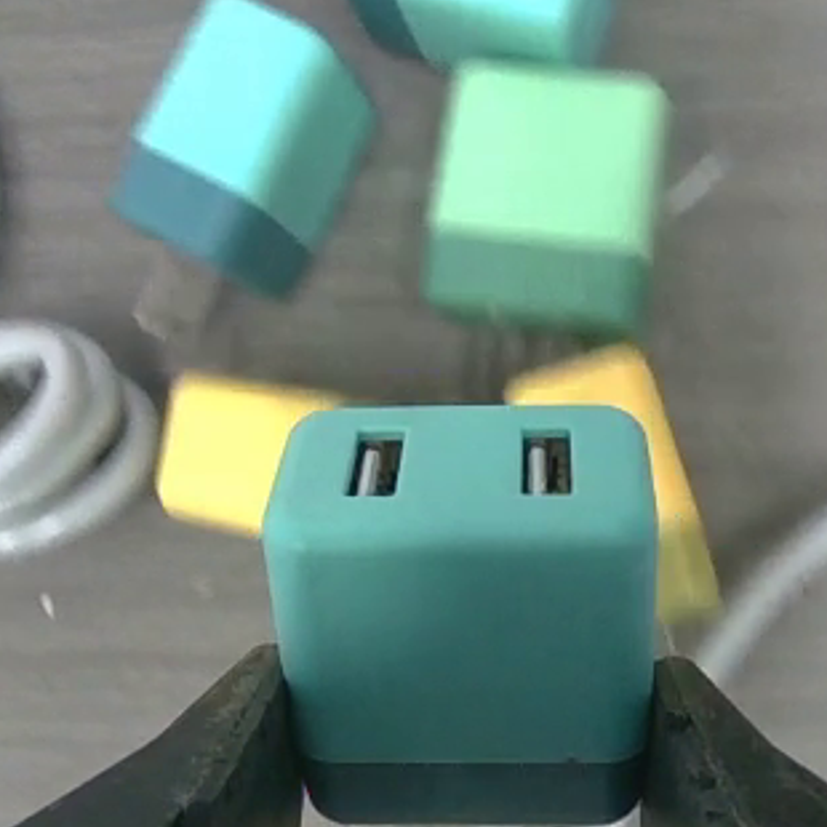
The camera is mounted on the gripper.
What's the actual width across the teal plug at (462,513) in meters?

approx. 0.039 m

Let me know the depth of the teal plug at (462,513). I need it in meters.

approx. 0.115 m

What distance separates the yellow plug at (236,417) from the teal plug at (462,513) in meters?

approx. 0.100 m

